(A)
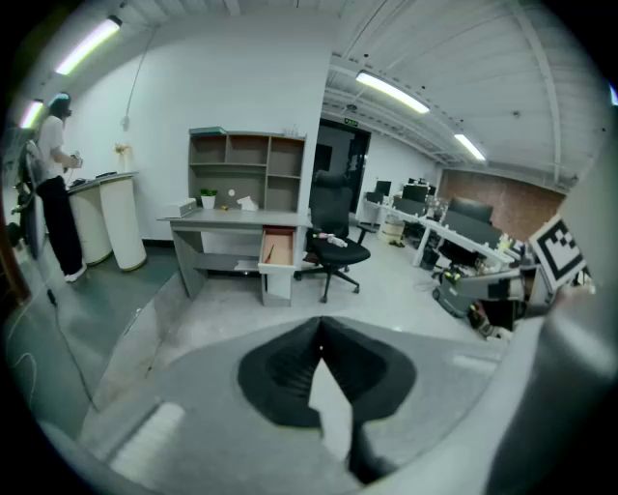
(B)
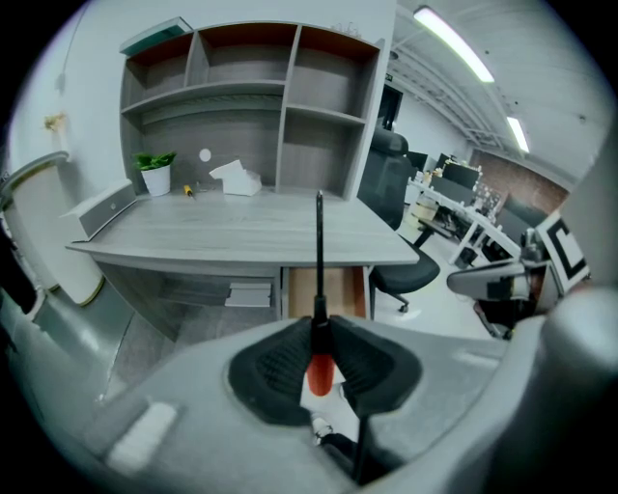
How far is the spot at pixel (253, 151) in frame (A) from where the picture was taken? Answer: 1.04 m
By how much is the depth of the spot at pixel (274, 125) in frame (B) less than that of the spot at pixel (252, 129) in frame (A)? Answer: 0.47 m
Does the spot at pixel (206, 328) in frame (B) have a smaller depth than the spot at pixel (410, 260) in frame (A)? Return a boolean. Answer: true
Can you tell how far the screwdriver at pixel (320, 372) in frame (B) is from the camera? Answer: 0.10 m
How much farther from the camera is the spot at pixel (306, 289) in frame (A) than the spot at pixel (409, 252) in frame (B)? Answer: 1.16 m
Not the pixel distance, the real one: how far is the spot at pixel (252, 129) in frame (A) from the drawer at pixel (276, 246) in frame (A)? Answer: 0.95 m
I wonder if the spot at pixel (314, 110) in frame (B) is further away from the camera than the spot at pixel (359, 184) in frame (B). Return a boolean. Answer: false
